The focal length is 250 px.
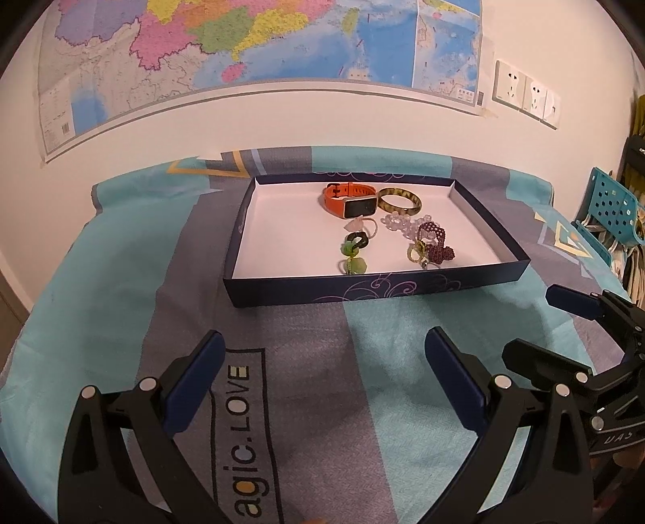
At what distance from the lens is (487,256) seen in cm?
24.7

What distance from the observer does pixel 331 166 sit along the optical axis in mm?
371

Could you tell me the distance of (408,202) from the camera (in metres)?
0.322

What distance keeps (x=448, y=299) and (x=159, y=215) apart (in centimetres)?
37.6

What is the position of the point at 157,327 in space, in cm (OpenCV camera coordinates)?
(-13.9, 5.5, 16.7)

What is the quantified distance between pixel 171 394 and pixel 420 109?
0.457m

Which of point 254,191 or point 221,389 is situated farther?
point 254,191

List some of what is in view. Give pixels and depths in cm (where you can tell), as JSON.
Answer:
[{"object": "clear bead bracelet", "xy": [397, 222]}, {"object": "shallow navy tray", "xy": [363, 288], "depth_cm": 19.0}, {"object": "blue perforated chair", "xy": [608, 212]}, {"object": "orange smartwatch", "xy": [348, 199], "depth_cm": 26.9}, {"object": "mottled green bangle", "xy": [399, 200]}, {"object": "purple bead bracelet", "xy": [437, 248]}]

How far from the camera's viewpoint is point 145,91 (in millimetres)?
250

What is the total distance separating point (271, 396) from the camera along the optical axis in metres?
0.139

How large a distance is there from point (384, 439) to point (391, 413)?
0.72 inches

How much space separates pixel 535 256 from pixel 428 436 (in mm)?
288

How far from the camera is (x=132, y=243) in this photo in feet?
0.810

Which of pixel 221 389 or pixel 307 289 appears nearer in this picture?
pixel 221 389

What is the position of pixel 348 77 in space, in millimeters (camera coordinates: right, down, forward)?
(37, -276, 299)

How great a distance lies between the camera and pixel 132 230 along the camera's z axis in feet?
0.881

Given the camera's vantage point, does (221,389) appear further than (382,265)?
No

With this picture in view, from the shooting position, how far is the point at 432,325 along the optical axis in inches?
7.17
